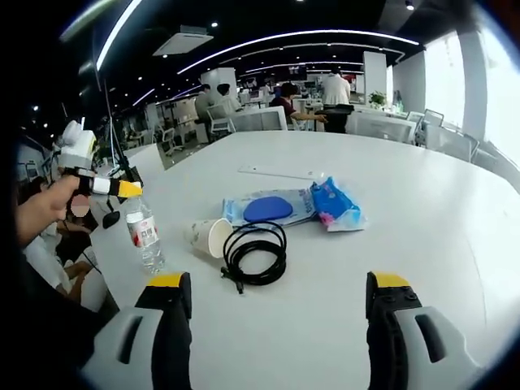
Which side of the frame, right or left, would you cut away to lose the paper cup at (206,236) while keeping the blue packet at (340,214)? Answer: left
Nudge the blue packet at (340,214) a little leftward in the picture: are the paper cup at (206,236) and the blue packet at (340,214) then further apart or closer together? Answer: closer together
